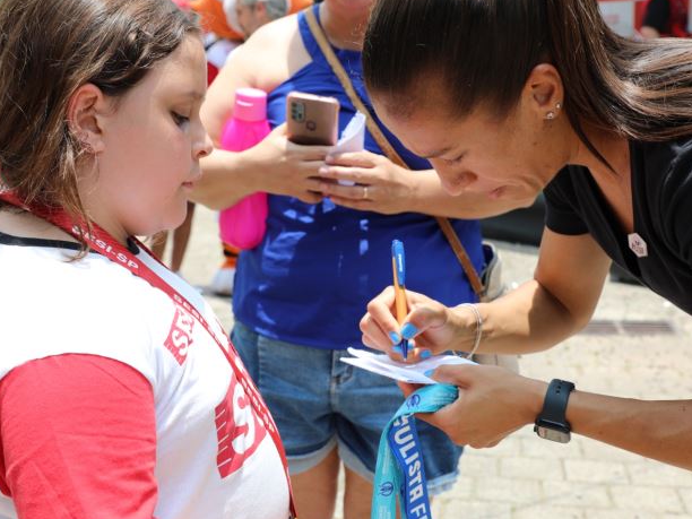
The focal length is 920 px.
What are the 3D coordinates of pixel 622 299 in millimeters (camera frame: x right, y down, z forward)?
(1722, 247, 5678)

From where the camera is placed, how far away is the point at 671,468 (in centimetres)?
375

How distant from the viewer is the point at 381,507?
160 cm

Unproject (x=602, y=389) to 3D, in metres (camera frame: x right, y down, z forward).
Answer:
(1.25, 0.63, 4.44)

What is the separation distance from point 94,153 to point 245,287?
3.71 feet

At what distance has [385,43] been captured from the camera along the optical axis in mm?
1539

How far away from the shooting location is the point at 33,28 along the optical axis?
131 cm

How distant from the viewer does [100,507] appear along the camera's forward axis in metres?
1.08

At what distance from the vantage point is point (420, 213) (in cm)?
229

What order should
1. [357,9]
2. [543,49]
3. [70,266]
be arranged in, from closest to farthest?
[70,266], [543,49], [357,9]

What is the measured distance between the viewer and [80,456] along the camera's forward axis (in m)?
1.08

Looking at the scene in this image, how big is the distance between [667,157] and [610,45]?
27cm

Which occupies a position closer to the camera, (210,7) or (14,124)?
(14,124)

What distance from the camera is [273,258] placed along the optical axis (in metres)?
2.34

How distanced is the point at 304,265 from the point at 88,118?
1024 millimetres

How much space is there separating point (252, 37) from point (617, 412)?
1420 mm

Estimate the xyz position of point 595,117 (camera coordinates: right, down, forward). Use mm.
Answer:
(418, -239, 1526)

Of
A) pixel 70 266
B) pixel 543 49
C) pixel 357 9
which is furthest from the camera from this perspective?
pixel 357 9

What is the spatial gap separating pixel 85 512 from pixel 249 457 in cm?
37

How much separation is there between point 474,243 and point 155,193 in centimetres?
119

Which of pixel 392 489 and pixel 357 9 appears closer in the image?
pixel 392 489

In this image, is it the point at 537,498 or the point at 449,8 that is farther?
the point at 537,498

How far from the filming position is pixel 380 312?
184 cm
